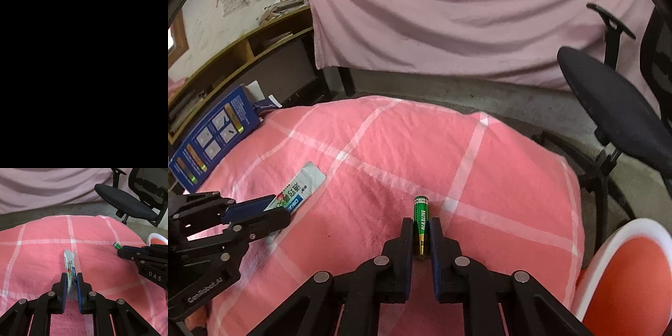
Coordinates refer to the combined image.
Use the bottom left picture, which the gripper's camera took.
(1) What's the camera depth reading for the battery at (115,245) (mm)?
Solution: 182 millimeters or so.
(2) Between the silver sachet at (69,264) and the black office chair at (123,196), which is at greater depth?
Solution: the black office chair
(3) Which is closer: the spot at pixel (66,329), the spot at pixel (36,182)?
Solution: The spot at pixel (66,329) is closer.
(4) For this image, determine the depth of the pink checked cloth at (33,259). [mm]
Solution: The camera is 128 millimeters from the pink checked cloth at (33,259).
(5) Say how far the black office chair at (123,196) is from the pink checked cloth at (33,259). [mm]
Solution: Close to 604 millimeters.
(6) Measured from the camera, is the spot at pixel (31,264) farther than the spot at pixel (86,323)? Answer yes or no.
Solution: Yes.
(7) Which one is more distant from the lens: the spot at pixel (80,194) or the spot at pixel (126,292)?
Solution: Probably the spot at pixel (80,194).
(8) Could you estimate how far the spot at pixel (118,200) is from the camera (mm)?
Solution: Depth: 437 millimeters.
